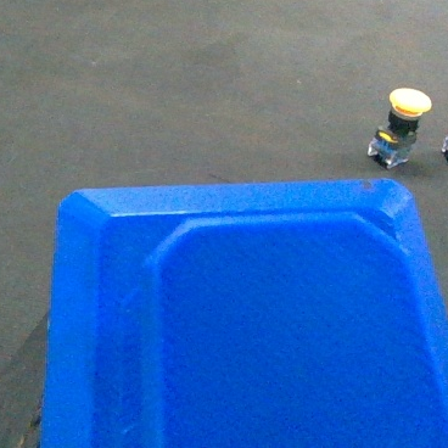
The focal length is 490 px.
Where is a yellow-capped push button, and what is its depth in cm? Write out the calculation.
Location: (409, 101)
Endpoints: (391, 102), (430, 102)
Size in pixels = 430 − 391 = 39 px
True size ≈ 3.7 cm
Distance = focal length × true size ÷ size in pixels = 490 × 3.7 ÷ 39 = 46.5 cm
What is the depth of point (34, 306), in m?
0.38
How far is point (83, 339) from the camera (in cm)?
6.3
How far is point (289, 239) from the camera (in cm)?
6.3
